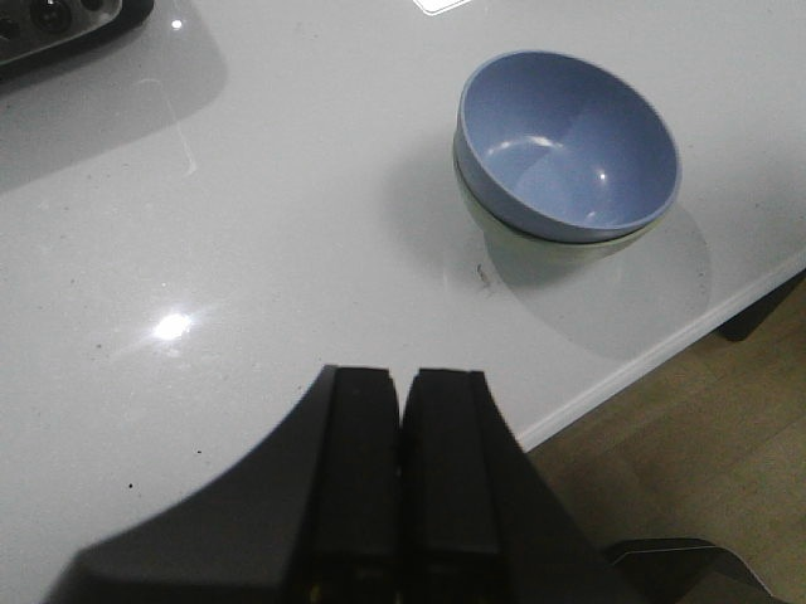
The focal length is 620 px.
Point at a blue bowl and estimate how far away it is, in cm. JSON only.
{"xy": [563, 151], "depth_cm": 41.1}
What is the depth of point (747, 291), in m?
0.385
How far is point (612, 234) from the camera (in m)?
0.327
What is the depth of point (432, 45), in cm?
49.8
